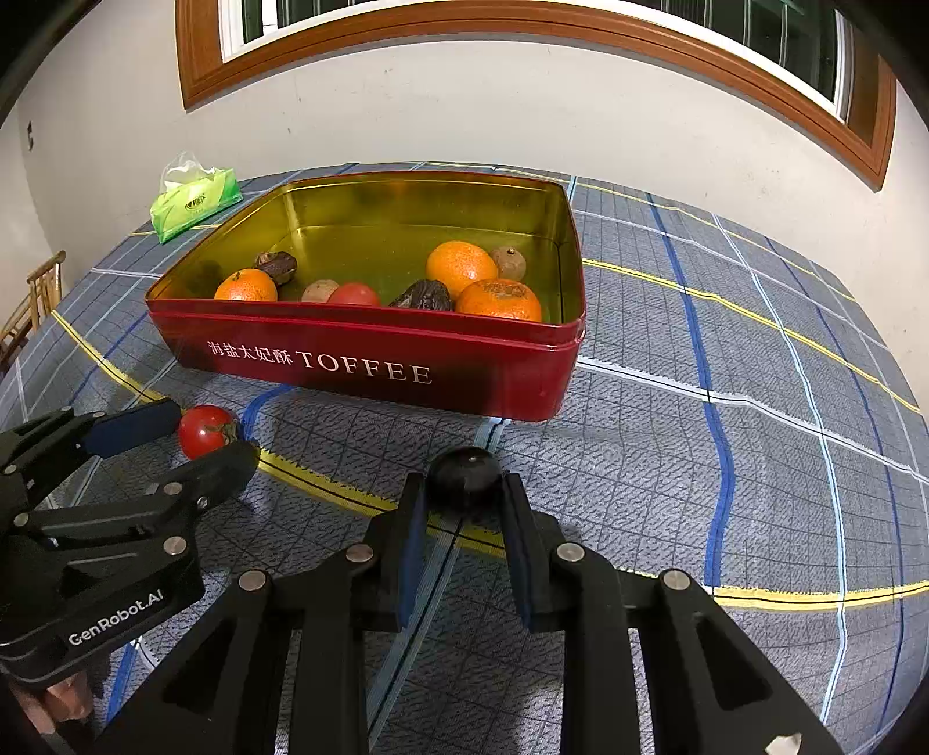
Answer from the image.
Query: If the two were slid sideways, each keeping its distance from the camera, until they overlapped in the picture, which of the red fruit at pixel (208, 428) or the brown fruit at pixel (511, 263) would be partly hidden? Format: JSON
Result: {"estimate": "the brown fruit"}
Query: If the red fruit at pixel (208, 428) slid into the brown fruit at pixel (511, 263), which way would the brown fruit at pixel (511, 263) get knocked from the camera's view, right or left? Format: JSON
Result: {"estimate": "right"}
Query: If the picture were reflected across its vertical centre line, is the red fruit at pixel (208, 428) then to the right or left of the brown fruit at pixel (511, 263)? Format: JSON
Result: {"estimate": "right"}
Query: If the gripper traveled in a straight line from the camera to each object, which trip would be longer, the dark round fruit at pixel (465, 478) or the brown fruit at pixel (511, 263)? Format: JSON
Result: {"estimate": "the brown fruit"}
